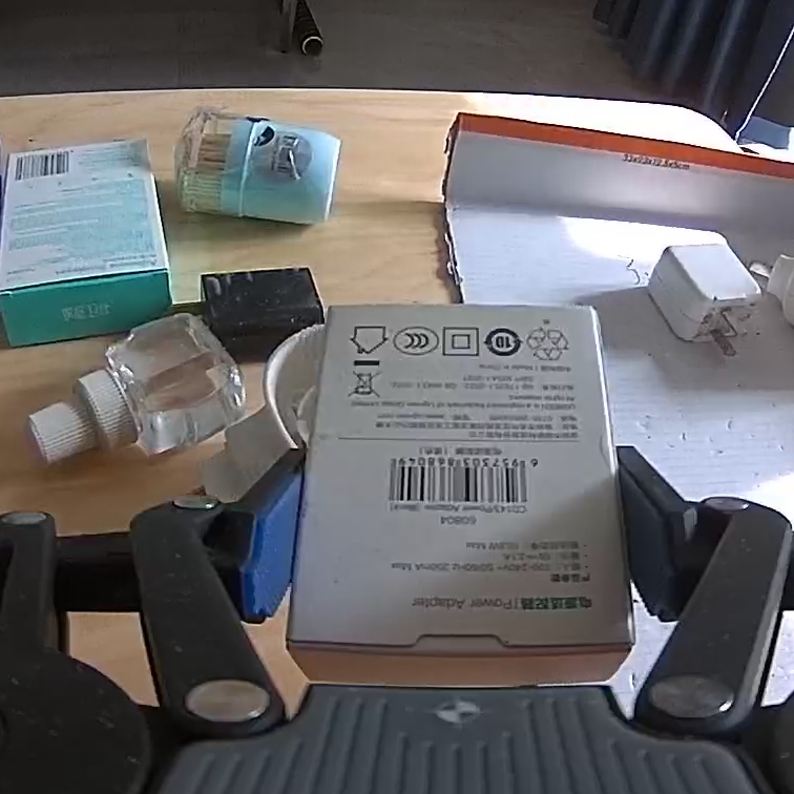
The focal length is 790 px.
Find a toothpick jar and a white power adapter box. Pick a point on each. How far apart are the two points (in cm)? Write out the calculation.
Toothpick jar: at (262, 170), depth ≈ 33.0 cm
White power adapter box: at (462, 463), depth ≈ 13.4 cm
Offset in the image plane ≈ 11.9 cm
Depth offset = 33.0 - 13.4 = 19.6 cm
Straight-line distance = √(offset in the image plane² + depth offset²) = √(11.9² + 19.6²) = 22.9 cm
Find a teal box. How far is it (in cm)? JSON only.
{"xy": [84, 226], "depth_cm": 28.6}
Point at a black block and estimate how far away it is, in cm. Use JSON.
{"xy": [262, 301], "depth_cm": 29.0}
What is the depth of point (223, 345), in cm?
27.9
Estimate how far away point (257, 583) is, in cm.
10.1
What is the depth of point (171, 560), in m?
0.083
